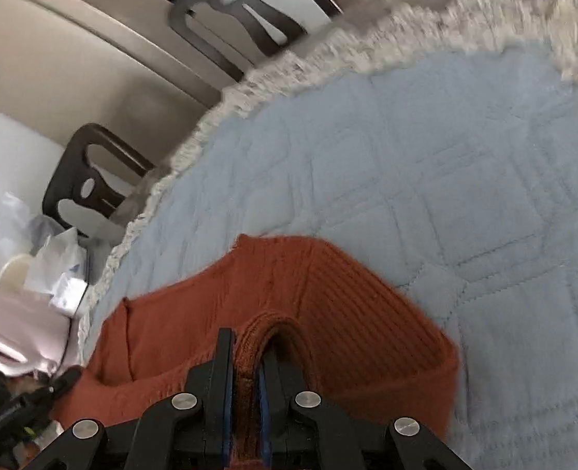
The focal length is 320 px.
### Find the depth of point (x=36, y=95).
Roughly 810 millimetres.

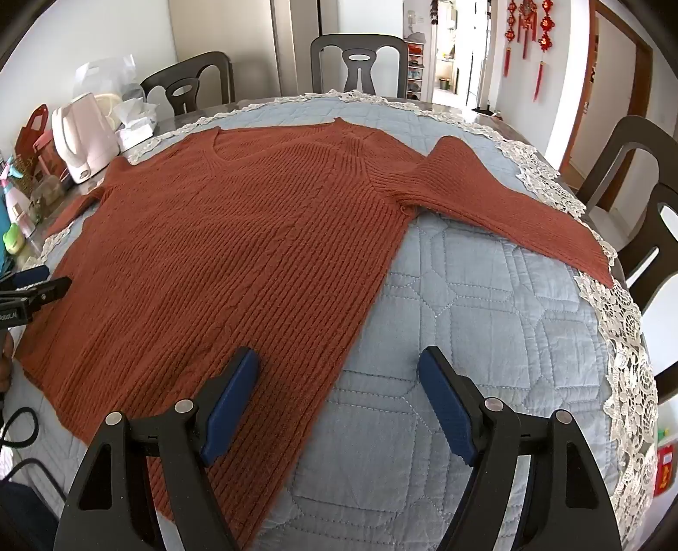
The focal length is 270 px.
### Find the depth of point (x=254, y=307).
Roughly 130 millimetres.

